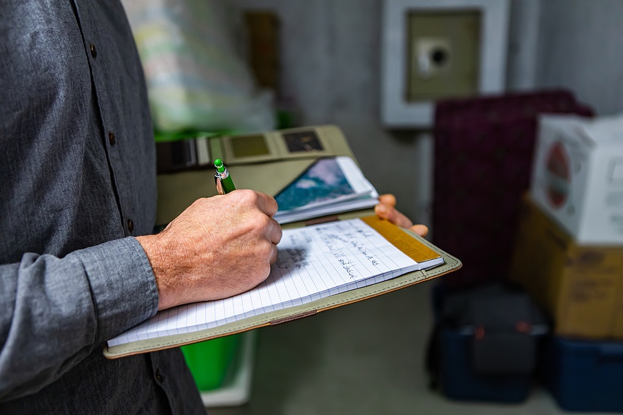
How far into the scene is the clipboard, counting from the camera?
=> 57.1 centimetres
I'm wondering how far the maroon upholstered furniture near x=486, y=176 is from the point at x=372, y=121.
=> 61.4 centimetres
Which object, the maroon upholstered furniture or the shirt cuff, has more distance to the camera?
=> the maroon upholstered furniture
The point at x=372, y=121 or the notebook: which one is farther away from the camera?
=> the point at x=372, y=121
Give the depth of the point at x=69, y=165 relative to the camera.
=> 58.8 centimetres
